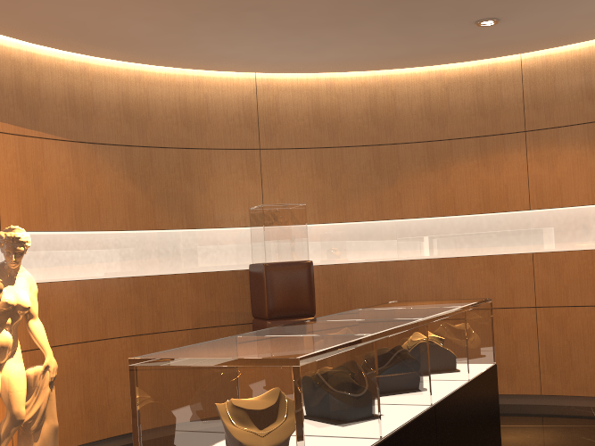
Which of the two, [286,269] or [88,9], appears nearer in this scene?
[88,9]

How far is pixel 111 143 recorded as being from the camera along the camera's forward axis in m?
6.91

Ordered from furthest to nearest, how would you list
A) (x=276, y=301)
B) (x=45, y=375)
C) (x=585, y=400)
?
(x=585, y=400), (x=276, y=301), (x=45, y=375)

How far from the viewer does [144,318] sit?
6.99m

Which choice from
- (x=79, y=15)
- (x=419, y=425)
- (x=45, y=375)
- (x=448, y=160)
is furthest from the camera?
(x=448, y=160)

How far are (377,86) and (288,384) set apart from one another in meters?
5.96

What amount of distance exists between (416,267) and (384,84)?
183 centimetres

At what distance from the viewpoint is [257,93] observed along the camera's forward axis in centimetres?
770

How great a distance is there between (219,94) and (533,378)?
401 centimetres

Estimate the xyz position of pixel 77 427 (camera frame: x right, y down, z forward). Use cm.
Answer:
(-179, 167, 643)

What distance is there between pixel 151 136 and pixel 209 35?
128 cm

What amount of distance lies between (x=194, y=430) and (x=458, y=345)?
1.77m

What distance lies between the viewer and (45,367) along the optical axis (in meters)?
5.28

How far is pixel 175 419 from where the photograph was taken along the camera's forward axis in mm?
2404

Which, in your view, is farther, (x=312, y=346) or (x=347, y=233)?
(x=347, y=233)

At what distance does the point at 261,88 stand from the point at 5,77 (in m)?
2.45

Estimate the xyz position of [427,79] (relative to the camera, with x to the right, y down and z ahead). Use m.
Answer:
(1.28, -1.40, 7.80)

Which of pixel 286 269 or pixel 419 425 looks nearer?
pixel 419 425

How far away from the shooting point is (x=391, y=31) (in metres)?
6.46

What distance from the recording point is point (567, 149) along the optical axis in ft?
23.8

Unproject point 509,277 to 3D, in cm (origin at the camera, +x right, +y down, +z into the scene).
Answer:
(203, 52, 750)

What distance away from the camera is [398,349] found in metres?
2.98

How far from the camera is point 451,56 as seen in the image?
737 centimetres
